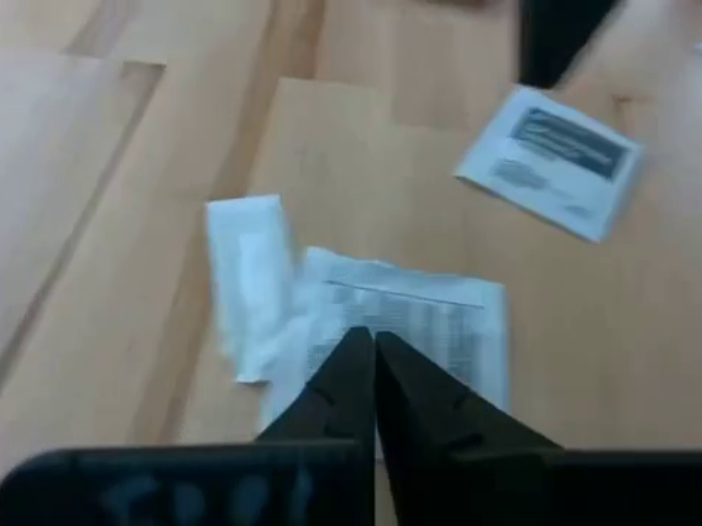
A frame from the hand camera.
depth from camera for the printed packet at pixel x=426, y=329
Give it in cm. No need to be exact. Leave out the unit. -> 12
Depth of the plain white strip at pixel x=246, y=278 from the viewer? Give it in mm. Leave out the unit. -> 128
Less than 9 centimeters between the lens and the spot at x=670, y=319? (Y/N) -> N.
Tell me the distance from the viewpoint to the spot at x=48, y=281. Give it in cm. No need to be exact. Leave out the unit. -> 12
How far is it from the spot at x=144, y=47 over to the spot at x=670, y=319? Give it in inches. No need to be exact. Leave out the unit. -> 8
